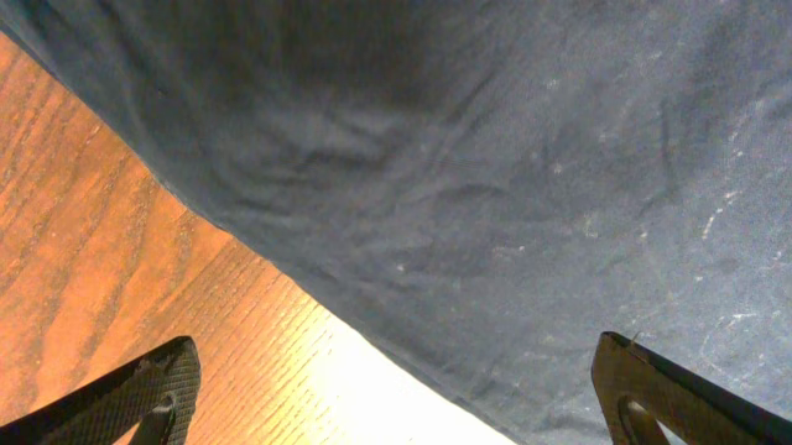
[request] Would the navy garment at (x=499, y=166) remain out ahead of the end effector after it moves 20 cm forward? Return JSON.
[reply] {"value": false}
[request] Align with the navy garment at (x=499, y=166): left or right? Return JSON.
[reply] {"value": "right"}
